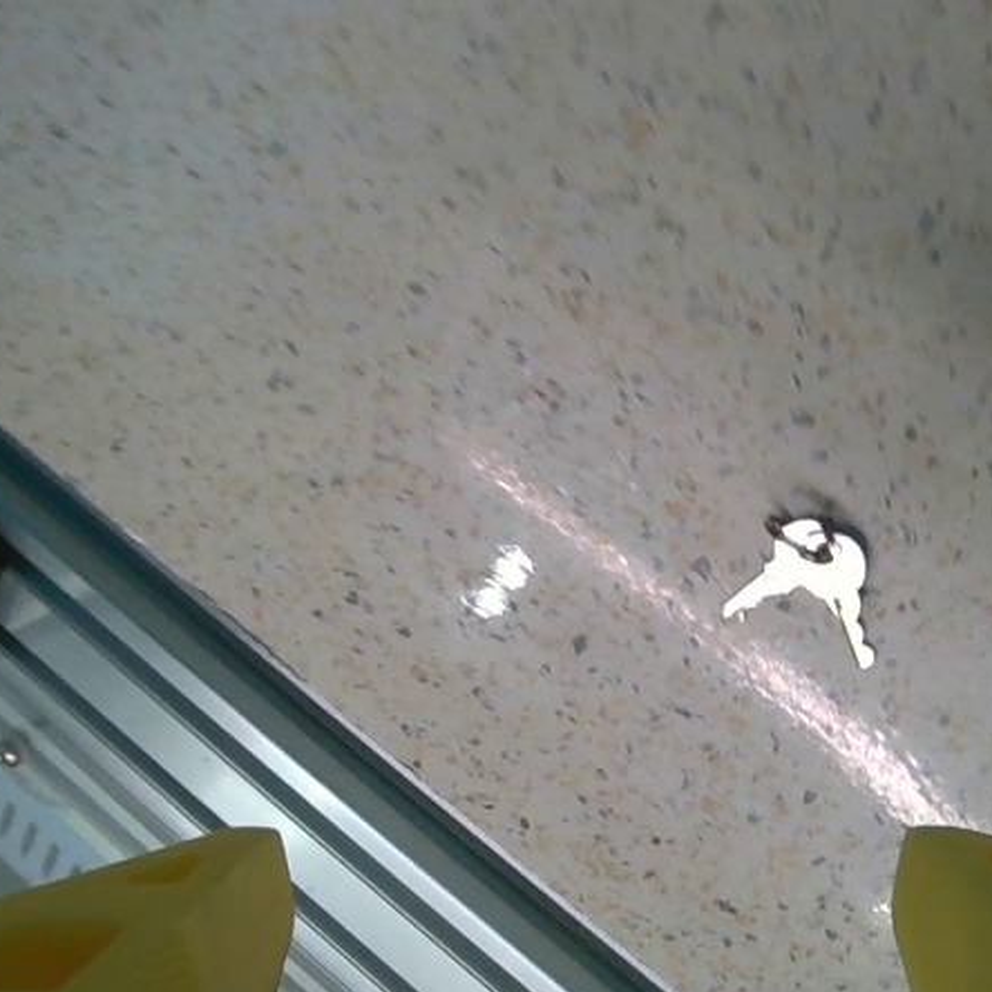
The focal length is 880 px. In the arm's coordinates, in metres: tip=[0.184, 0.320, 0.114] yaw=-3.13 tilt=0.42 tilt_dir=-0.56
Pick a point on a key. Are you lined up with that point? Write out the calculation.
Key: pixel (814, 559)
Where the gripper would land: (757, 597)
Offset right in the image ≈ 0.012 m
Offset up in the image ≈ 0.010 m
Image right, in the arm's axes = (cos(yaw), sin(yaw)) = (cos(-3.13), sin(-3.13)) = (-1.000, -0.012)
Image up, in the arm's axes = (-sin(yaw), cos(yaw)) = (0.012, -1.000)
Move = offset right × image right + offset up × image up = 0.012 × (-1.000, -0.012) + 0.010 × (0.012, -1.000) = (-0.012, -0.010) m
New position = tip + move = (0.184, 0.320) + (-0.012, -0.010) = (0.172, 0.310) m
Distance to move = √((-0.012)² + (-0.010)²) = 0.016 m
Lined up (within 0.02 m)? 0.016 < 0.02, so yes
